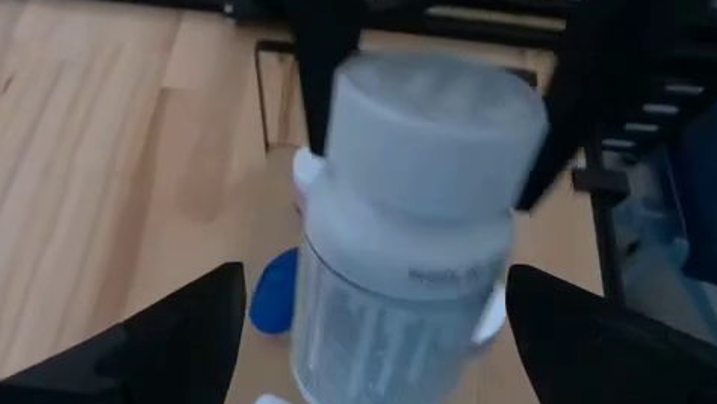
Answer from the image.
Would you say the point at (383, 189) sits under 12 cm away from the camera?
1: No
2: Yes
2
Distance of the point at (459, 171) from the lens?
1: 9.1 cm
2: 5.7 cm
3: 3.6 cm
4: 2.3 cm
1
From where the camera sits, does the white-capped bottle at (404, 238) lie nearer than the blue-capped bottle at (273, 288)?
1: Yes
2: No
1
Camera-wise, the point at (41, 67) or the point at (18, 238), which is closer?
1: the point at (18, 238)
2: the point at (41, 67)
1
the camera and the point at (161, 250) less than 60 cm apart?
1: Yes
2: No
1
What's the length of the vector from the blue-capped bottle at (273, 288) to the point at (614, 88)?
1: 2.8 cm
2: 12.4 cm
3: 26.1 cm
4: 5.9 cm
3
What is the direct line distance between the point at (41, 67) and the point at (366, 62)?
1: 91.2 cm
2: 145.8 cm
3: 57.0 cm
3
